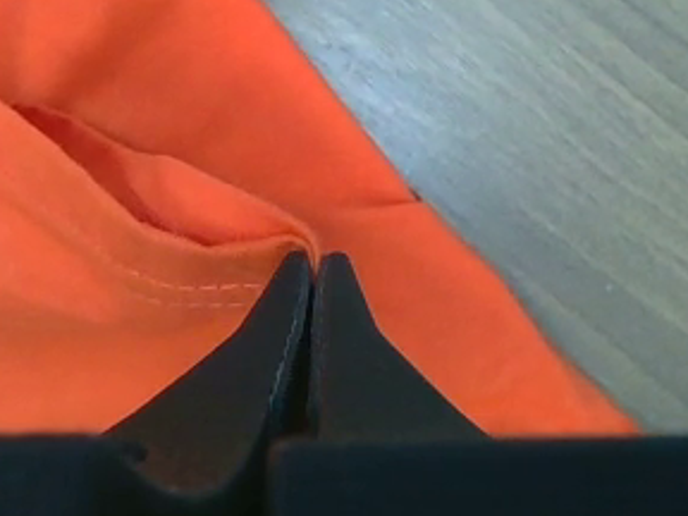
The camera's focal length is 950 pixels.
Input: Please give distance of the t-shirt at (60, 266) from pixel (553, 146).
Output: 14.5 centimeters
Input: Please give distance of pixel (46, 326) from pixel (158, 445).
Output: 18.8 centimeters
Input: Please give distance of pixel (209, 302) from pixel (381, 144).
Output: 6.8 centimeters
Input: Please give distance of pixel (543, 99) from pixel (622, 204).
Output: 4.2 centimeters
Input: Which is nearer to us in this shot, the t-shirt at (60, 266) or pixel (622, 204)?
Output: the t-shirt at (60, 266)
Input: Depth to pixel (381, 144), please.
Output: 27.5 centimeters
